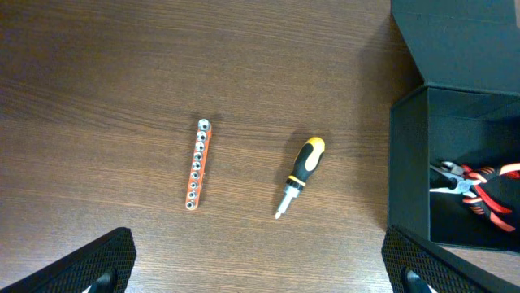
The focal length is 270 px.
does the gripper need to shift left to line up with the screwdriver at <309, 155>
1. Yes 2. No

2. No

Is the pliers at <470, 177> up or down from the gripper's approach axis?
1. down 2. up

1. down

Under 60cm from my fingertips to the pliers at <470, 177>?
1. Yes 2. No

1. Yes

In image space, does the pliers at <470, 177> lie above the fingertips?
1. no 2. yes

2. yes

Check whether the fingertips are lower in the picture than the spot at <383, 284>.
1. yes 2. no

2. no

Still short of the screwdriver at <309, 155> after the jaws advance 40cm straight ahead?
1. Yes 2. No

2. No

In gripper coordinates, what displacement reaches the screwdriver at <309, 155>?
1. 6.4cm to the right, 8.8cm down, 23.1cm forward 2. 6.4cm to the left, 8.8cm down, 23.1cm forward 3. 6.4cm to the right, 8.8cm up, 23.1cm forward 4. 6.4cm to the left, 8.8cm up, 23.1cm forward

1. 6.4cm to the right, 8.8cm down, 23.1cm forward

